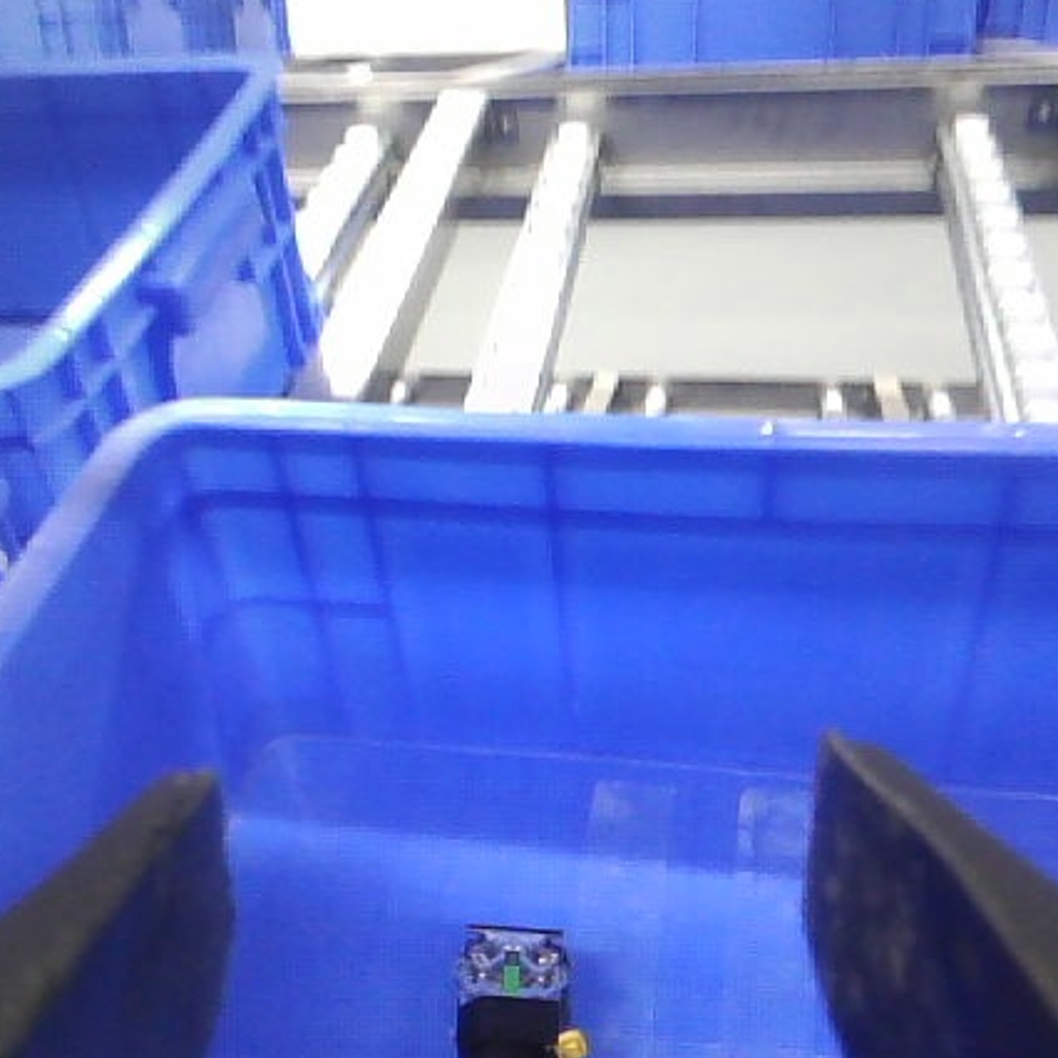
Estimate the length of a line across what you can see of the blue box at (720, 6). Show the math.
Actual span ≈ 38.8 cm
Edges: (569, 6), (977, 6)
Span in the image = 977 - 569 = 408 px
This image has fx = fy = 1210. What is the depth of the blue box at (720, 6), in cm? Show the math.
Distance = focal length × actual span / span in the image = 1210 × 38.8 / 408 = 115.1 cm
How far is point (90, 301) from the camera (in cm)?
47.1
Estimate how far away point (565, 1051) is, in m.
0.371
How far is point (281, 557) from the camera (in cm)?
43.2
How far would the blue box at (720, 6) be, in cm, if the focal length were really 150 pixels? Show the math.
Distance = focal length × actual span / span in the image = 150 × 38.8 / 408 = 14.3 cm
